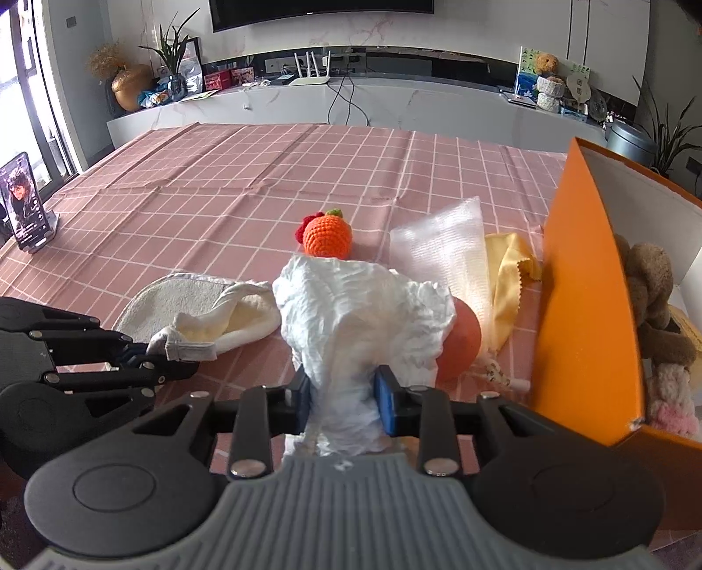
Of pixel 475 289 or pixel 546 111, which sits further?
pixel 546 111

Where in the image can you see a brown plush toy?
[654,298]

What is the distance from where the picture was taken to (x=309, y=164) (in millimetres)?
443

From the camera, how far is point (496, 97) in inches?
48.29

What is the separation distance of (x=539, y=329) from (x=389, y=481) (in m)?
0.222

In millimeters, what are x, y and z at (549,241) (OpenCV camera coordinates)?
(193, -50, 267)

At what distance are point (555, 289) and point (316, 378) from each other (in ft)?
0.636

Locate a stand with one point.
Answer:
(53,224)

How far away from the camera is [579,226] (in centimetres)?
17.9

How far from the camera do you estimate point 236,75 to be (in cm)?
159.3

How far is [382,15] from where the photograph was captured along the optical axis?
3.919 ft

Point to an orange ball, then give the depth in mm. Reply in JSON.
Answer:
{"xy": [461, 347], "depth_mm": 189}

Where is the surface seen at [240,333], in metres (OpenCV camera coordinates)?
(-0.072, 0.026, 0.215)

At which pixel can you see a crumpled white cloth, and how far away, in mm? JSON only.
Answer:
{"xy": [360, 315], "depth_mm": 134}

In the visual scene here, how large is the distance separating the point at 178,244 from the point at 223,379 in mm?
188

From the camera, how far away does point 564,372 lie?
0.148 metres

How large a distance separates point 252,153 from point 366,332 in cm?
46.4

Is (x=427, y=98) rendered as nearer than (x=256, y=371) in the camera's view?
No

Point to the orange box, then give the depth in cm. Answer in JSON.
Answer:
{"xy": [579, 315], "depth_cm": 14.9}

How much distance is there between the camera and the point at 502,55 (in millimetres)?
1176

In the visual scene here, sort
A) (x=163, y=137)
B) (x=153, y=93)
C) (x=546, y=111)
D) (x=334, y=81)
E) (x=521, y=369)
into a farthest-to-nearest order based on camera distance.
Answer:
(x=153, y=93) → (x=334, y=81) → (x=546, y=111) → (x=163, y=137) → (x=521, y=369)

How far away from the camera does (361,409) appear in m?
0.118
